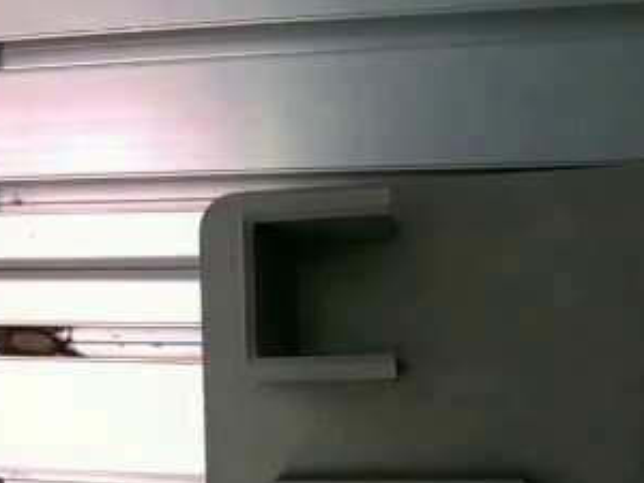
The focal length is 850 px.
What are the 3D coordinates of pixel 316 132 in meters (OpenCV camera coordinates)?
(-0.002, -0.027, 0.217)

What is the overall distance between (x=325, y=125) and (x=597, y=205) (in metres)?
0.07

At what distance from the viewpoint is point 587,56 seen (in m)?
0.21

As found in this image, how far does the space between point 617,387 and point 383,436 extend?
51mm

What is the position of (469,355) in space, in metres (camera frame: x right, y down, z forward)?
(0.033, 0.026, 0.196)

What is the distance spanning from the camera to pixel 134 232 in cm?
21.9

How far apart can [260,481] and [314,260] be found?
0.177 feet

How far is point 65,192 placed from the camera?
22.5cm

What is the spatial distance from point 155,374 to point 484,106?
0.339 feet

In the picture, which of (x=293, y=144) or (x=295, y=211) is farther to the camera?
(x=293, y=144)

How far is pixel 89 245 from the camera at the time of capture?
22.0 centimetres

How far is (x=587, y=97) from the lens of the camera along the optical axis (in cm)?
20.9

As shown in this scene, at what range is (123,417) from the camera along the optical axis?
0.695ft

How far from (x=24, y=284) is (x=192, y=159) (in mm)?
56

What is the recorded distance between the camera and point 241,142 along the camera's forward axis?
0.721ft

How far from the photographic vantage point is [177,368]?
0.21m

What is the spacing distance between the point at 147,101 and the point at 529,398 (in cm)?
12.0

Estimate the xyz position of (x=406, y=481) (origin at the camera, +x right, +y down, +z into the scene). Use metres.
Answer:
(0.019, 0.053, 0.188)

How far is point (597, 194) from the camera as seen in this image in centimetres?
19.9
